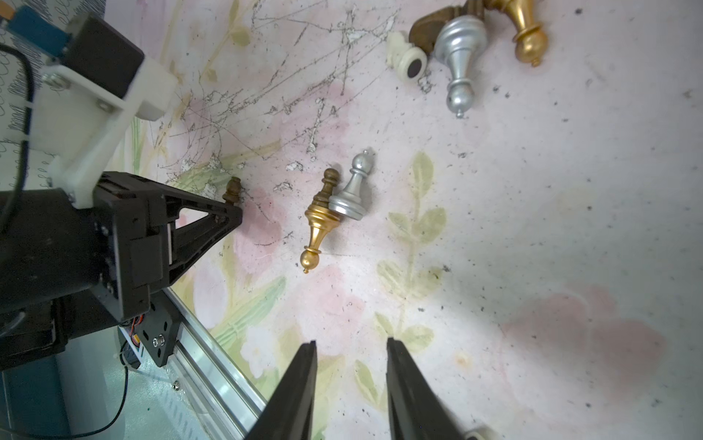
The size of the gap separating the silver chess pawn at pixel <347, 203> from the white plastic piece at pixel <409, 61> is 1.7 in.
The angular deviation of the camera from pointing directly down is 28 deg.
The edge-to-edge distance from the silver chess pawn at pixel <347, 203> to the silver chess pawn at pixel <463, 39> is 2.1 in.
